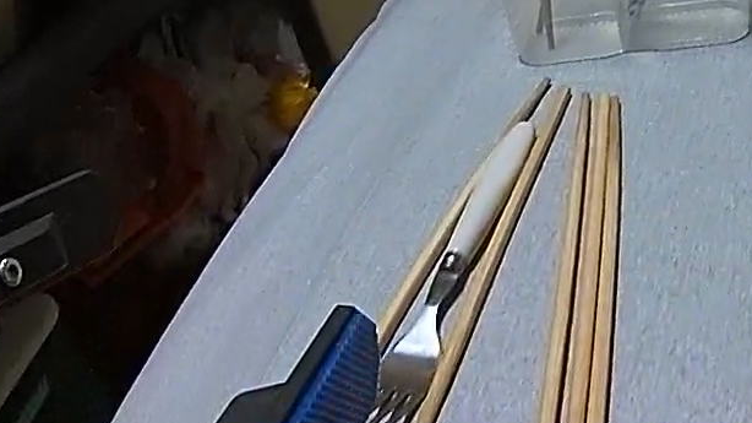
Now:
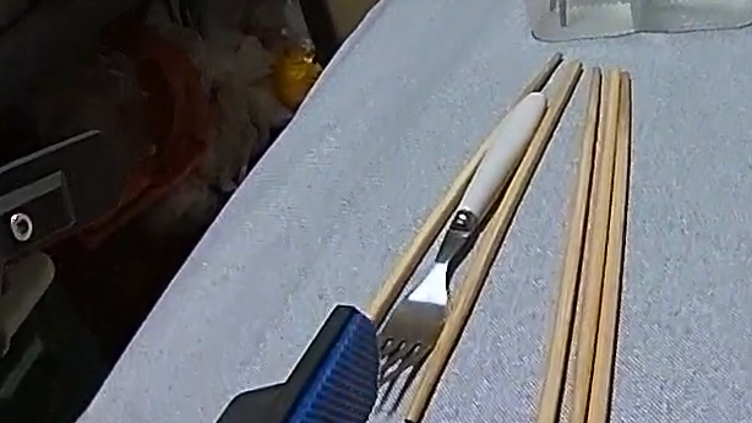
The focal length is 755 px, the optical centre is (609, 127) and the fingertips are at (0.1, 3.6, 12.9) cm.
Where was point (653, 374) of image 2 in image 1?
[648, 418]
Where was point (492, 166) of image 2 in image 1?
[481, 202]
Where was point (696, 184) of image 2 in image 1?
[689, 213]
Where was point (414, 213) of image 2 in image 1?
[403, 255]
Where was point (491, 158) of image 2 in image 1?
[479, 194]
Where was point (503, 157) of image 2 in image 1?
[492, 192]
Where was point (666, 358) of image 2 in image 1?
[662, 401]
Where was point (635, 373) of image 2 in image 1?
[629, 418]
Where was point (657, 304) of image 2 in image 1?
[650, 343]
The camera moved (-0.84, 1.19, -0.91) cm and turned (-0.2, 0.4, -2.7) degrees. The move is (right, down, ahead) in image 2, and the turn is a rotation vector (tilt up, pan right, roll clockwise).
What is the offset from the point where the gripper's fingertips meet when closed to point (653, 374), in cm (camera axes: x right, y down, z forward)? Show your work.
In image 1: (648, 418)
Lens distortion: too large to triangulate
Estimated depth ≈ 24.3 cm
Right of the camera ≈ 1.5 cm
Down from the camera ≈ 8.3 cm
From the fingertips = (right, down, depth) - fingertips = (1.5, 8.3, 24.3) - (0.1, 3.6, 12.9) = (1.4, 4.7, 11.4) cm
Between the fingers? no
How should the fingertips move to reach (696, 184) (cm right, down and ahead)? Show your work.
In image 1: (689, 213)
Lens distortion: small
Corrected for the turn = (689, 213) rotated by (0.2, -0.4, 2.7) degrees = (680, 214)
Disparity in y = 214 - 184 = 30 px
Pixels from centre = 214 - 127 = 87 px
Depth = (focal length * move down - pixels from centre * move ahead) / disparity = (755 * 1.19 - 87 * (-0.91)) / 30 = (898.45 - (-79.17)) / 30 = 977.62 / 30 = 32.6 cm
Right of the camera = (x - centre x) * depth / focal length = (696 - 609) * 32.6 / 755 = 3.8 cm
Down from the camera = (y - centre y) * depth / focal length = (184 - 127) * 32.6 / 755 = 2.5 cm
From the fingertips = (right, down, depth) - fingertips = (3.8, 2.5, 32.6) - (0.1, 3.6, 12.9) = (3.7, -1.1, 19.7) cm
Between the fingers? no
